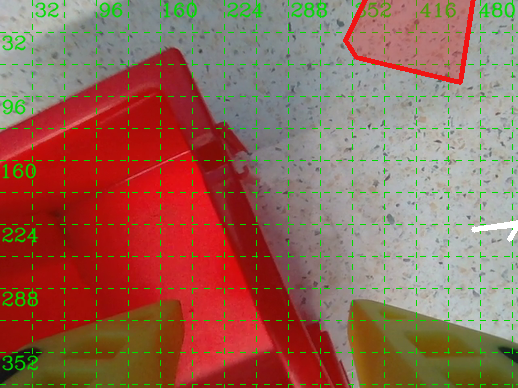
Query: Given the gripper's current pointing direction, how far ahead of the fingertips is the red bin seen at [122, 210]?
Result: 8.2 cm.
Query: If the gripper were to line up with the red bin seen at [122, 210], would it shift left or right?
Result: Left.
